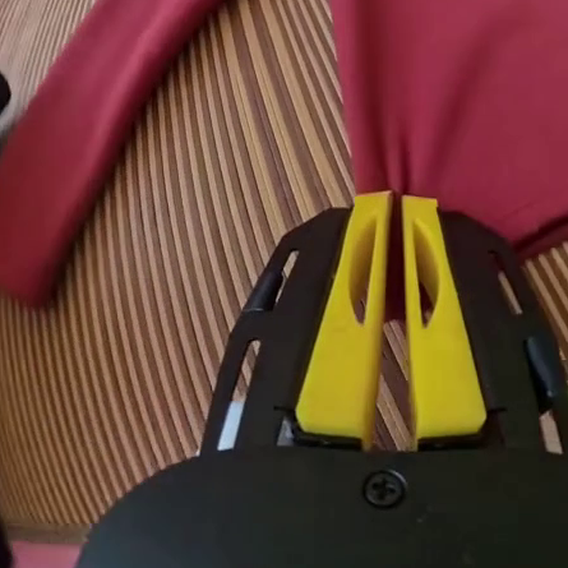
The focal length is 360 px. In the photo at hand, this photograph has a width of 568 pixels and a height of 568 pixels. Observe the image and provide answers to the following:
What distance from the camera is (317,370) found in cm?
7.7

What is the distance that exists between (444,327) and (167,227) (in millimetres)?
156

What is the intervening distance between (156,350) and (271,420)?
128 millimetres

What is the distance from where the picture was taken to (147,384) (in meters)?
0.182

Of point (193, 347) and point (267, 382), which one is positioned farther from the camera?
point (193, 347)

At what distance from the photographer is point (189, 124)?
19.9 cm

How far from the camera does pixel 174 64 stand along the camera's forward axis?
0.696 feet

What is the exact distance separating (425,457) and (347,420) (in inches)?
0.71

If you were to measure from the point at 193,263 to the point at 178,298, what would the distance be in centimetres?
1.9

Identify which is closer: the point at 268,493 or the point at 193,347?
the point at 268,493

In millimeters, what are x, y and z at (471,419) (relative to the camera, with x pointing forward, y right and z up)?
(61, 34, -28)

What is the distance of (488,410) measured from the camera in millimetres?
62

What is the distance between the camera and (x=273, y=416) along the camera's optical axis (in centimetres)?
7.2

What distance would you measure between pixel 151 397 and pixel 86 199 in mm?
119

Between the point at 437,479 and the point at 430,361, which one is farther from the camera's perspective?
the point at 430,361

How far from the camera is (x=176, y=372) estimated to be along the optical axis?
17.9 centimetres

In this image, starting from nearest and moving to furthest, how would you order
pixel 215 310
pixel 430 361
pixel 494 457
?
pixel 494 457, pixel 430 361, pixel 215 310

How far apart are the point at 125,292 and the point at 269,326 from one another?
0.134 meters

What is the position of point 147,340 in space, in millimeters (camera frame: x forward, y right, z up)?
(185, -70, -30)

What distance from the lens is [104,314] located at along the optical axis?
0.640 ft

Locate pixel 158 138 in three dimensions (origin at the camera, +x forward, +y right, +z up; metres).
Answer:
(0.204, -0.079, 0.081)

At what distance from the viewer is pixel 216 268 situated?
180 mm

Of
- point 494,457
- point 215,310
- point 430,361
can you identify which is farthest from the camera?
point 215,310
